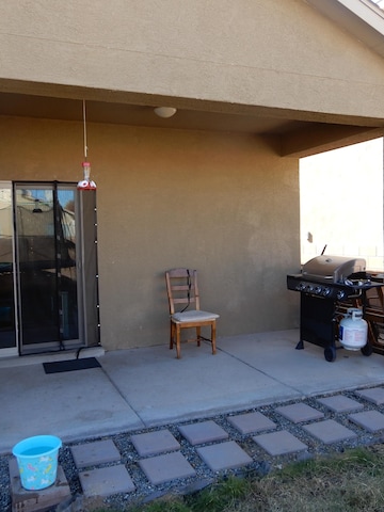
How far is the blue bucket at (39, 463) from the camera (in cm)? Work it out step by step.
Opposite edges: (36, 435), (36, 490)
Physical size ~ 31.0 cm
Size in pixels = 490 - 435 = 55 px
Focal length ~ 480 px
Distance from the camera = focal length * physical size / size in pixels = 480 * 31.0 / 55 = 270.5 cm
